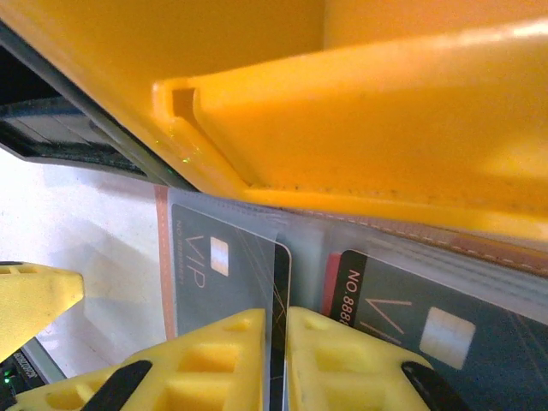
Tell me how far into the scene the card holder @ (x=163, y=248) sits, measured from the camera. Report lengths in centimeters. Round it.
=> 14
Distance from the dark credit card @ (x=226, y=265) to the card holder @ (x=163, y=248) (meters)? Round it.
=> 0.04
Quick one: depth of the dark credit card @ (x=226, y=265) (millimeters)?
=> 115
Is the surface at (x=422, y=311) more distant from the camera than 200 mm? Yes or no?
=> No
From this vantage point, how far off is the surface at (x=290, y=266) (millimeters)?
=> 97
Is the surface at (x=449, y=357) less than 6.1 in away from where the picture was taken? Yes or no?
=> Yes
